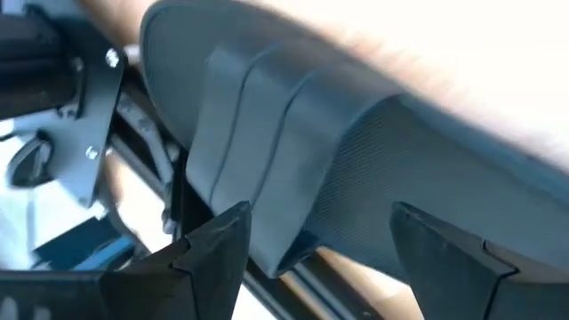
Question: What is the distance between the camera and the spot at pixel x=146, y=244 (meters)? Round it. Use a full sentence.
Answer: The spot at pixel x=146, y=244 appears at a camera distance of 0.29m.

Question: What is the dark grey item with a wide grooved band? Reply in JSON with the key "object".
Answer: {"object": "slide sandal"}

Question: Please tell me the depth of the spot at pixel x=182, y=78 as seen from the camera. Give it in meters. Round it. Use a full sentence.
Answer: Relative to the camera, the spot at pixel x=182, y=78 sits at a depth of 0.17m.

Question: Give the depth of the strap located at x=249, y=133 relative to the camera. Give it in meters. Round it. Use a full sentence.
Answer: The z-distance from the camera to the strap located at x=249, y=133 is 0.12m.

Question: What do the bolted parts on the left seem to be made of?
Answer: Dark metal

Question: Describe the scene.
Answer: A close, tilted view shows a dark grey sandal or slide with a wide, grooved band across it, lying on a pale surface. Two black gripper fingers reach in from the bottom edge. At the left are blurry dark metal parts with bolts, and the background is bright and washed out.

